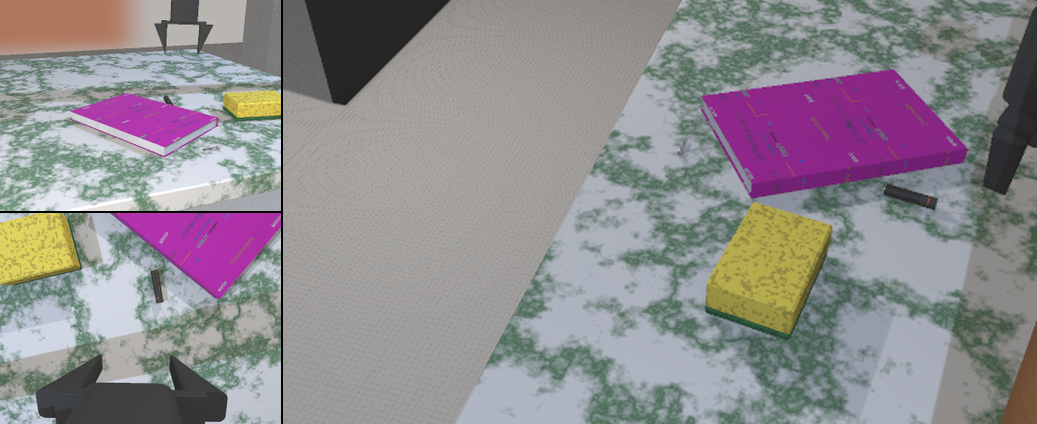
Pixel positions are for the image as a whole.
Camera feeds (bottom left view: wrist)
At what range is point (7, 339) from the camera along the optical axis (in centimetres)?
25.4

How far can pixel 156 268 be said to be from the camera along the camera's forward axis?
9.21 inches

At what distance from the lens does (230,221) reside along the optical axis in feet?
0.682

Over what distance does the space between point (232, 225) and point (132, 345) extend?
0.203 m

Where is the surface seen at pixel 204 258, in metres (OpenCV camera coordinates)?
(0.081, -0.077, 0.216)

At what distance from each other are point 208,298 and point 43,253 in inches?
8.68

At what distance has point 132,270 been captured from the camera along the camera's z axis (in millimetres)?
235

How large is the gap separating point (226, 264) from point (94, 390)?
215 millimetres

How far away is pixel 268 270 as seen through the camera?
23.3cm

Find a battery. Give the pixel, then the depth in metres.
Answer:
(157, 286), 0.228 metres

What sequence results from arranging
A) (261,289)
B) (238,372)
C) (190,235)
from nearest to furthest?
(190,235), (261,289), (238,372)

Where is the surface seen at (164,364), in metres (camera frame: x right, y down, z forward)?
(0.037, 0.071, 0.259)

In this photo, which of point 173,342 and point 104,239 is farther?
point 173,342

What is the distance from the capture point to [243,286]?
0.237 meters

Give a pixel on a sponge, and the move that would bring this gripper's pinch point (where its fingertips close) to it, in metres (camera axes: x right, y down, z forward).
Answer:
[37, 248], offset (-0.117, -0.125, 0.035)

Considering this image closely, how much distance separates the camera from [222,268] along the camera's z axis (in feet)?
0.716

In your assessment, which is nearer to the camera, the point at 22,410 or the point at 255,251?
the point at 255,251

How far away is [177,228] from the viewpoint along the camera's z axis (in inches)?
8.26

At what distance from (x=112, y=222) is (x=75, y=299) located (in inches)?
4.56
